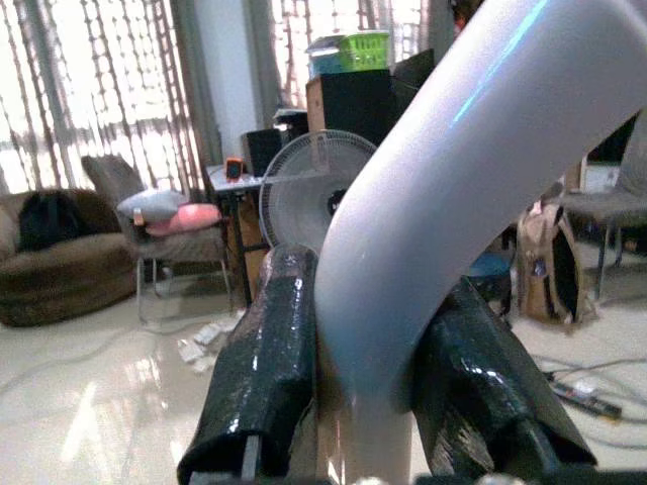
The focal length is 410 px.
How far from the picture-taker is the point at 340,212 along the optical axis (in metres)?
0.072

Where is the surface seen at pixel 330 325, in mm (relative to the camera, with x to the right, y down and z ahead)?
(1, 14, 68)

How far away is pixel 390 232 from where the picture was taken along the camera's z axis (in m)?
0.062

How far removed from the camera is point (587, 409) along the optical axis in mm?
1038

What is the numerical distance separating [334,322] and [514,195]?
3.4 cm

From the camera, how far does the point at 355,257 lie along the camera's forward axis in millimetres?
64

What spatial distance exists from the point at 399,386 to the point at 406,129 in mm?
43

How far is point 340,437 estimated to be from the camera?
0.079m

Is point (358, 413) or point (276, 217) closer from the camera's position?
point (358, 413)

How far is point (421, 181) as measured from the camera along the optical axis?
60 mm

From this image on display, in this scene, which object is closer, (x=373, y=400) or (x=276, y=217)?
(x=373, y=400)

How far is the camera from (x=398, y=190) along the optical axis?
0.062m

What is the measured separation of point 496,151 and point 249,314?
44 mm

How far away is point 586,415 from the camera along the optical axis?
40.62 inches

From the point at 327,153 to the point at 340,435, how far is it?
105.1cm

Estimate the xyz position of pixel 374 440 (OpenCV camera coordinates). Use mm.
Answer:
(9, 38, 78)

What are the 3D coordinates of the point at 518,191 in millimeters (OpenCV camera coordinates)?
(29, -7, 61)

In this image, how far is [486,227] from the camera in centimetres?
6.2

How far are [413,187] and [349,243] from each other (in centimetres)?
1.3

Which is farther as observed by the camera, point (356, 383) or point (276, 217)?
point (276, 217)
